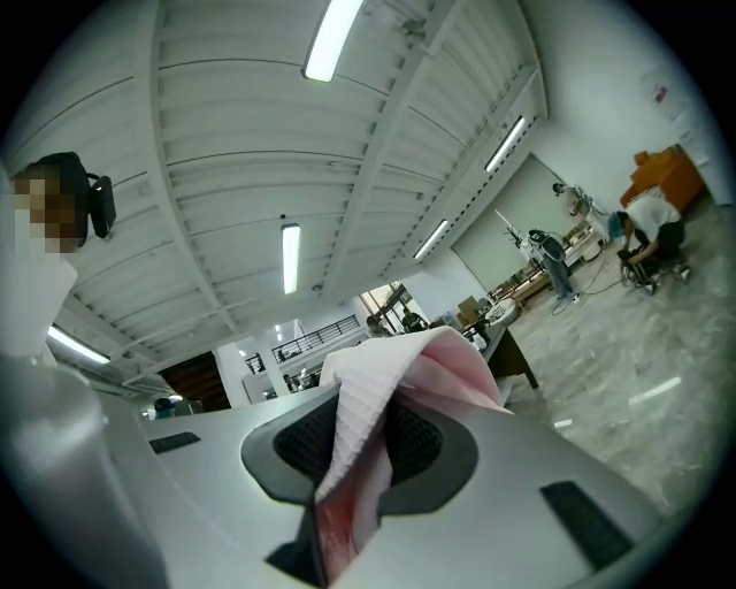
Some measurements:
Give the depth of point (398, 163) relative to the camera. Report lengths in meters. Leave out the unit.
1.88
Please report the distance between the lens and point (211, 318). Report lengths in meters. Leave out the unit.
2.27
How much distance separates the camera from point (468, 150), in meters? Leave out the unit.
2.06
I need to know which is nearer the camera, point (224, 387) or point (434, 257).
point (224, 387)
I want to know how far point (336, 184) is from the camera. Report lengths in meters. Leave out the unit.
1.75
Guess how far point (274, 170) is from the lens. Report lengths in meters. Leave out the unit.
1.26
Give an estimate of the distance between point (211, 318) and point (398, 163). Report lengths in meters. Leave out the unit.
3.60
